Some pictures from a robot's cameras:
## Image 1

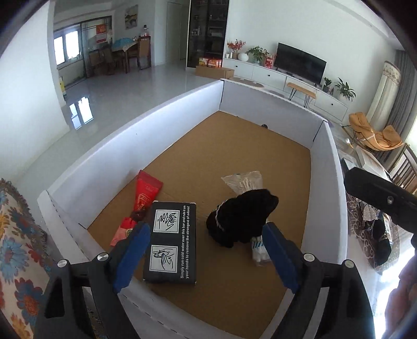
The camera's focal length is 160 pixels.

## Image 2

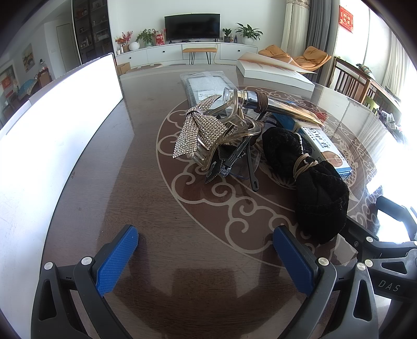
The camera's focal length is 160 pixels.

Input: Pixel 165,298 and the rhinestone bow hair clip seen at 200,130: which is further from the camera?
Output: The rhinestone bow hair clip seen at 200,130
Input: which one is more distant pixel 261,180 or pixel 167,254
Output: Pixel 261,180
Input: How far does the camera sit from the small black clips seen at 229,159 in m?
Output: 0.120 metres
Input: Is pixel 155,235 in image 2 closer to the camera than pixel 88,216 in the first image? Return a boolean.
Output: True
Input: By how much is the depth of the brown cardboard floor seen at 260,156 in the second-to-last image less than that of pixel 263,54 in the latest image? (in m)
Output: 1.156 metres
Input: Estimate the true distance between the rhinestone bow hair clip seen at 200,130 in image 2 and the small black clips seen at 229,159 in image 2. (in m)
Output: 0.032 metres
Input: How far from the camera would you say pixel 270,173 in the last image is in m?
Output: 0.149 metres
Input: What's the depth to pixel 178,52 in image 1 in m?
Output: 3.539 metres
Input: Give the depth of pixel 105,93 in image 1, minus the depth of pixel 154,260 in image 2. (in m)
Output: 2.023 metres
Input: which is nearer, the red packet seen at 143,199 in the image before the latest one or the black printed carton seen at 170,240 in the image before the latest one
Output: The black printed carton
